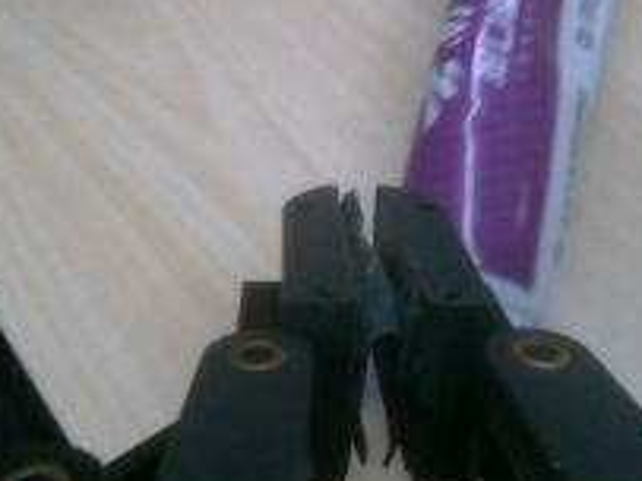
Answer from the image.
Distance of the surface at (80, 68) from the lens? Answer: 17 cm
From this vantage point, how far off is the toothpaste tube at (523, 87)? Answer: 14 cm
distance camera the surface at (1, 17) Answer: 18 cm
What's the 3D distance the surface at (466, 33) to the surface at (384, 42)? Answer: 3 cm
I'd like to know the distance between the surface at (80, 68) and the toothpaste tube at (523, 87). Answer: 11 cm
Could you check if the surface at (384, 42) is closer to the camera than 9 cm? True or false? Answer: False
As seen in the photo, which lies farther from the camera: the surface at (321, 374) or the surface at (466, 33)? Answer: The surface at (466, 33)
